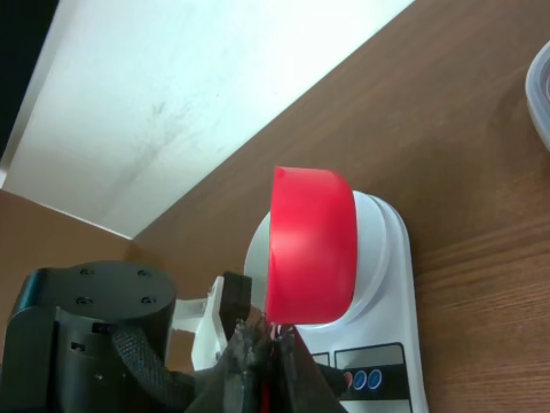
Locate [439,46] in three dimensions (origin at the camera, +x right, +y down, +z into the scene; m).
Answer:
(0.193, -0.188, 0.435)

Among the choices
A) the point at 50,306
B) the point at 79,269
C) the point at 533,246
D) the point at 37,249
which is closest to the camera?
the point at 50,306

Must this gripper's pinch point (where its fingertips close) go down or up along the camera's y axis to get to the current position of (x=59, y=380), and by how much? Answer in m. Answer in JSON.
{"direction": "down", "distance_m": 0.040}

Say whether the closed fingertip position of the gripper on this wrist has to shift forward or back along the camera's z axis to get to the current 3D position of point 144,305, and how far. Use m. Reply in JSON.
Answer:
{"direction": "forward", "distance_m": 0.074}

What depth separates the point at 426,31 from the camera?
1.528ft

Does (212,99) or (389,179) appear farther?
(212,99)

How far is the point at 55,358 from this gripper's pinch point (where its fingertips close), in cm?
11.7

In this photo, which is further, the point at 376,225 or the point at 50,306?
the point at 376,225

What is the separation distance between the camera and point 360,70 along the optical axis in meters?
0.55

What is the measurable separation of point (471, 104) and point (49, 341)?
15.07 inches

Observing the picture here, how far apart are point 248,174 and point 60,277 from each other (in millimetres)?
518

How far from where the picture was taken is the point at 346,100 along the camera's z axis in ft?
1.77

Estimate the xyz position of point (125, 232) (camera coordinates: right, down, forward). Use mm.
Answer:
(-442, 76, 1096)

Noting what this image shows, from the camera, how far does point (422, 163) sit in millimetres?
374

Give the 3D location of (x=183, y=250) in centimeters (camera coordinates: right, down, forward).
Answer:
(-18.5, 9.0, 75.7)

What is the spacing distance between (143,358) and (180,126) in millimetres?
645

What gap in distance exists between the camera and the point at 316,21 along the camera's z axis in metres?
0.56

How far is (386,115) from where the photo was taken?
45.3 cm

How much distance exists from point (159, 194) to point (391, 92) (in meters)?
0.65

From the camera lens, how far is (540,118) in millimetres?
219

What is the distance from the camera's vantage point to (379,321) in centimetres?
30.0

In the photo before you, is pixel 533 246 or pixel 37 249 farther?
pixel 37 249

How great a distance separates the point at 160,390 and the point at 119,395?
20 millimetres

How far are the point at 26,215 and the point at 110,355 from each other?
1009 millimetres

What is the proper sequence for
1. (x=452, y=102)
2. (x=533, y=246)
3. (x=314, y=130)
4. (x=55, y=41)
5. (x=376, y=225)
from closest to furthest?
1. (x=533, y=246)
2. (x=376, y=225)
3. (x=452, y=102)
4. (x=314, y=130)
5. (x=55, y=41)

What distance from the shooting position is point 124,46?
619mm

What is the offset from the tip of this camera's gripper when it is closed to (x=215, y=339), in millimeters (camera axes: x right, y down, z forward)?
(-41, 59, 169)
